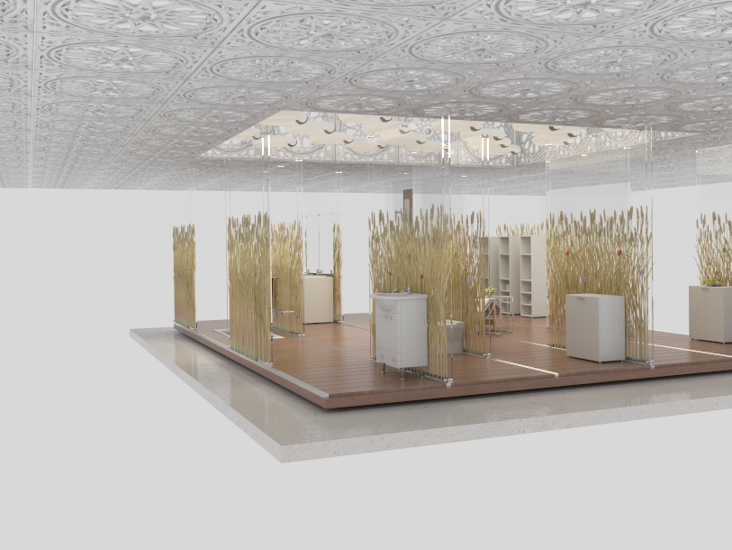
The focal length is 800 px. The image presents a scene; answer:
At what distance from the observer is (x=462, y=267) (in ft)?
32.1

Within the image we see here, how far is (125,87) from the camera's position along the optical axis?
726 centimetres

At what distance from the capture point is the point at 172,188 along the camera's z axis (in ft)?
46.6

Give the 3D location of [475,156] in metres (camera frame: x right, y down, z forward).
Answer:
(1.30, -1.40, 9.42)

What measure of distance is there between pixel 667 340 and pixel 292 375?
18.0 feet

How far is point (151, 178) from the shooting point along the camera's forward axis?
54.3 feet

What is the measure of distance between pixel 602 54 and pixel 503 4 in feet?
5.68

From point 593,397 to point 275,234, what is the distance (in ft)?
21.1

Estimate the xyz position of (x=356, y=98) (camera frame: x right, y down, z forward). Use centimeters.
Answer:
(-10, -177, 799)

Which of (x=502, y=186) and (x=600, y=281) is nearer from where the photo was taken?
(x=600, y=281)

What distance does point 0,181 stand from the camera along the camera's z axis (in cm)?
1684

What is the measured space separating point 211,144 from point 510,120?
14.2ft

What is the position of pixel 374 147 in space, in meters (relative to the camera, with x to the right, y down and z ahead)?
(0.09, -1.45, 9.05)

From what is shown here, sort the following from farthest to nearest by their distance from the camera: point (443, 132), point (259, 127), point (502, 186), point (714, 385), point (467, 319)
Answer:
point (502, 186)
point (259, 127)
point (467, 319)
point (714, 385)
point (443, 132)

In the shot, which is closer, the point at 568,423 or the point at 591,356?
the point at 568,423

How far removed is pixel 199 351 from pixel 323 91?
5.35 m

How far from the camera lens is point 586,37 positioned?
18.6 ft

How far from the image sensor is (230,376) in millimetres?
9287

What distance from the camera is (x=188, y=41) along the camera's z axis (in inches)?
222

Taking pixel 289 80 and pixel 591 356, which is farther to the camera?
pixel 591 356

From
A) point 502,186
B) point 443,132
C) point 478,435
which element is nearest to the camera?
point 478,435

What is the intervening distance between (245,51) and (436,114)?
2.34m

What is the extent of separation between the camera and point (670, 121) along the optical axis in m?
9.73
